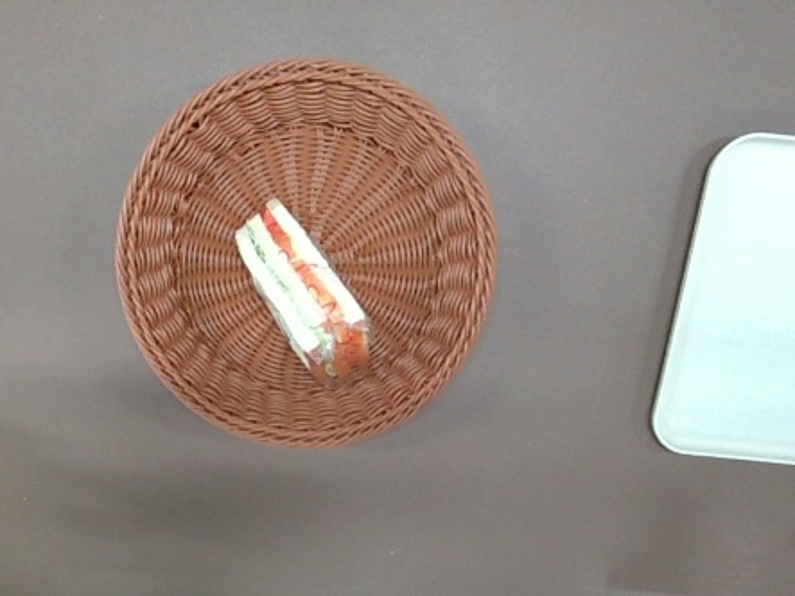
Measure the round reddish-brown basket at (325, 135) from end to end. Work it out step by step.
Actual size ≈ 28.9 cm
Opposite edges: (305, 60), (305, 446)
Apparent size = 446 - 60 = 386 px
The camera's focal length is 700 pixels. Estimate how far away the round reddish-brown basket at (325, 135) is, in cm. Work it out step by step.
Distance = focal length · actual size / apparent size = 700 · 28.9 / 386 = 52.4 cm
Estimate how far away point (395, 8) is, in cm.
53.4
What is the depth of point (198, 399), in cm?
56.1
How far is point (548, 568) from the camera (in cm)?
65.0
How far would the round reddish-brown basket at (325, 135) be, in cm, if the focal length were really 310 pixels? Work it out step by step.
Distance = focal length · actual size / apparent size = 310 · 28.9 / 386 = 23.2 cm
